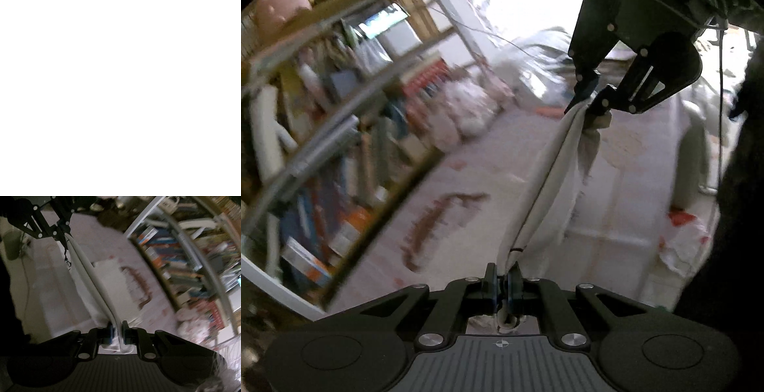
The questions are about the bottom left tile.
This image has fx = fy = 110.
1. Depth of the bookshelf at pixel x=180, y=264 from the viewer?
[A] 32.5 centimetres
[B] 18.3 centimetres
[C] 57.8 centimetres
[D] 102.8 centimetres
[C] 57.8 centimetres
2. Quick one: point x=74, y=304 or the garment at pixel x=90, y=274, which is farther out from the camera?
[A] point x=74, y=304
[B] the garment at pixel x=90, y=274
[A] point x=74, y=304
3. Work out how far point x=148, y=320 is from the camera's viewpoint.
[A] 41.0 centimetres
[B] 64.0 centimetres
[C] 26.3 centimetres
[A] 41.0 centimetres
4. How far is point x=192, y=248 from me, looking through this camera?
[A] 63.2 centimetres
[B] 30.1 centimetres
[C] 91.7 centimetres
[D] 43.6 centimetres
[D] 43.6 centimetres
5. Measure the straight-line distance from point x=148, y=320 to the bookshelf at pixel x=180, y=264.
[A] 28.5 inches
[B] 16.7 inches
[B] 16.7 inches
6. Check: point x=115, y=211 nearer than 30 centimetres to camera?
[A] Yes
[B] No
[B] No
